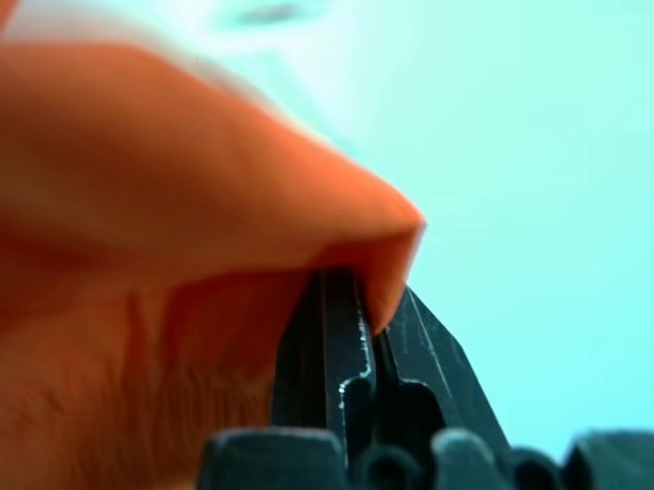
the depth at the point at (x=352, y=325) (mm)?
66 mm.
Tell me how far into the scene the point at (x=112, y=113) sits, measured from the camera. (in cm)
8.9 cm.
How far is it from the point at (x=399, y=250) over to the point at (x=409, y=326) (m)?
0.013 m.
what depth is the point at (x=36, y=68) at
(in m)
0.090 m.
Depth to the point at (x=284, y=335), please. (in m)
0.070 m.
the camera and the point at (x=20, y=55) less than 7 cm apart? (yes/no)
No.
